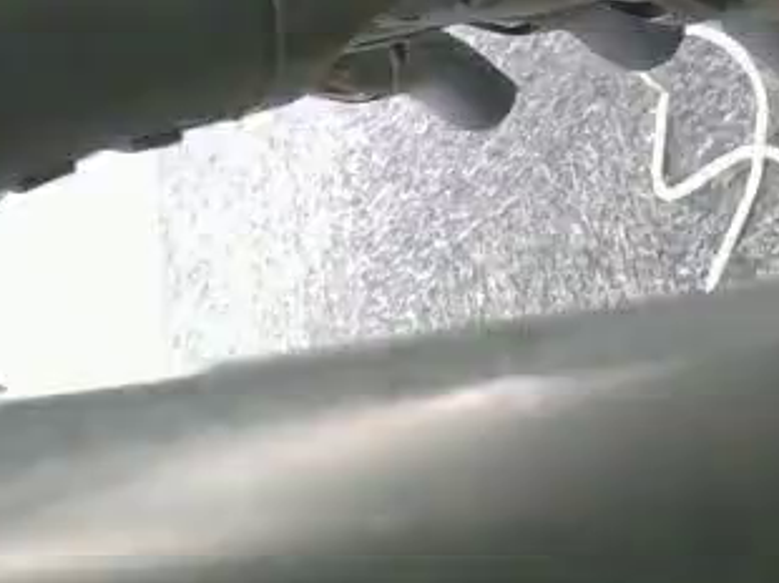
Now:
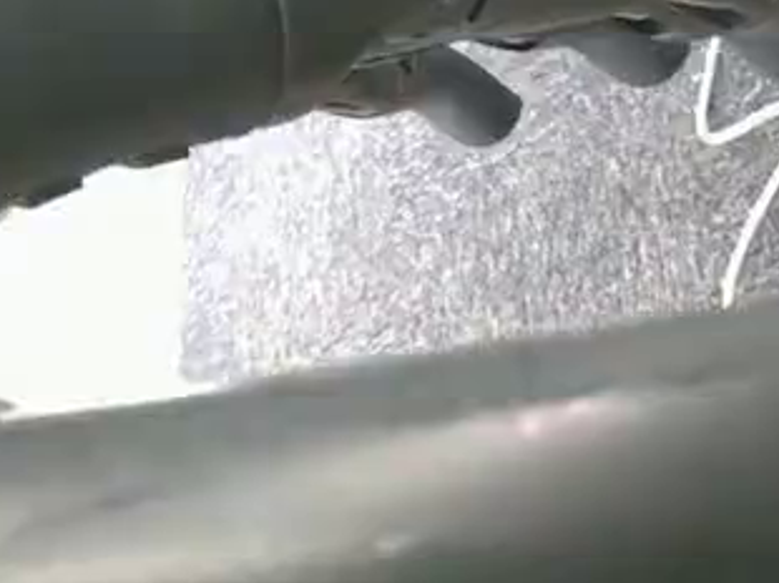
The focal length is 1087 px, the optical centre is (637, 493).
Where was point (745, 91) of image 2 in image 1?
[696, 146]
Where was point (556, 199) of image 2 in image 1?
[525, 269]
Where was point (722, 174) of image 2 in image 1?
[682, 228]
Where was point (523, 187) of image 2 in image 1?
[492, 261]
